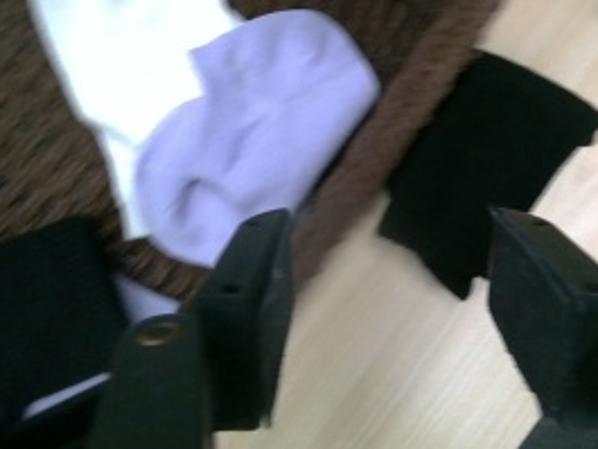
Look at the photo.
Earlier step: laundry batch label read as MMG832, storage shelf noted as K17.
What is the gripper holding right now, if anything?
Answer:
Nothing.
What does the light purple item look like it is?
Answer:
A sock.
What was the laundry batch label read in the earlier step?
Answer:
The laundry batch label was MMG832.
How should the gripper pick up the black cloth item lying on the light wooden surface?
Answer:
Pinch a fold of the fabric between the fingers and lift it gently.
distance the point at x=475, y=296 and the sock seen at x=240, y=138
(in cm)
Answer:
15.9 centimeters
